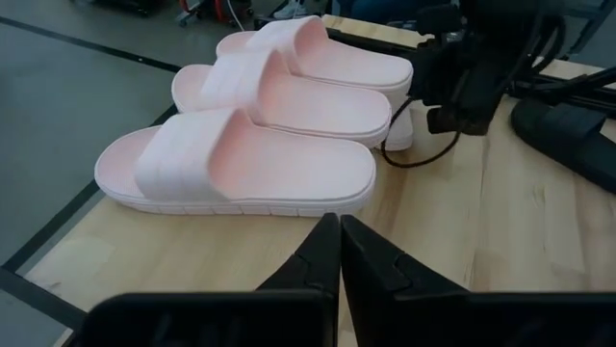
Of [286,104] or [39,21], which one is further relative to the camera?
[39,21]

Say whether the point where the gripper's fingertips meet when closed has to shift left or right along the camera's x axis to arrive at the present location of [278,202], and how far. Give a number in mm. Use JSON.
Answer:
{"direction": "left", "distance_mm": 36}

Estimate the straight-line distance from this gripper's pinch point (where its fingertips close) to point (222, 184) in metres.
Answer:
0.17

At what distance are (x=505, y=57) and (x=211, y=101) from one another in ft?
1.04

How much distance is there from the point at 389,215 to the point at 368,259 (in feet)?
1.29

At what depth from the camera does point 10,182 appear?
1.49 metres

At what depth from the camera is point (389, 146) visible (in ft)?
1.70

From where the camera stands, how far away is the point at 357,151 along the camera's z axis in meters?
0.29

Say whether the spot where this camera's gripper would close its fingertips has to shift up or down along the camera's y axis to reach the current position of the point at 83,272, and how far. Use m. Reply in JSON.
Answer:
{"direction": "down", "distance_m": 0.056}

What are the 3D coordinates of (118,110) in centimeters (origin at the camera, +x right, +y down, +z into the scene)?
(-112.8, -38.8, 182.2)

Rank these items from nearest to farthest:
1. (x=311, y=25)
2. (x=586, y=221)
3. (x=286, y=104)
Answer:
(x=286, y=104), (x=311, y=25), (x=586, y=221)

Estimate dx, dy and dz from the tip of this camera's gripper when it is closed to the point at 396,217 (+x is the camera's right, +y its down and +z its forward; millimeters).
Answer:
(114, 40, 340)

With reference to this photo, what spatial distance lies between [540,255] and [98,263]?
509mm

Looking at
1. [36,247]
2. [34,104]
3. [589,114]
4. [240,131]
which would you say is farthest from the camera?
[34,104]

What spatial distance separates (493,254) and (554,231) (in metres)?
0.11

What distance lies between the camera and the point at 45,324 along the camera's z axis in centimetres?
104.9

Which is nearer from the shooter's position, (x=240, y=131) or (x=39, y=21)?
(x=240, y=131)

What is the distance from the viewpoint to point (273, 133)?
30.4 centimetres

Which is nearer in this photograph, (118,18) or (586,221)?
(586,221)

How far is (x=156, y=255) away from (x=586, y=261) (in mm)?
520

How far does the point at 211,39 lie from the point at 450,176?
2.30m

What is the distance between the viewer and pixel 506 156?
1.725ft

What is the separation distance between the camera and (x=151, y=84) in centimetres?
197.7

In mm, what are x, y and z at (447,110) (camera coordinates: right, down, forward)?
(167, -81, 379)

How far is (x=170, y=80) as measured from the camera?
79.05 inches

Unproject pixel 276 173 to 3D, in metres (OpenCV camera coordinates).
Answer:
(-0.029, -0.003, 0.272)

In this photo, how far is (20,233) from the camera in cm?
132.4
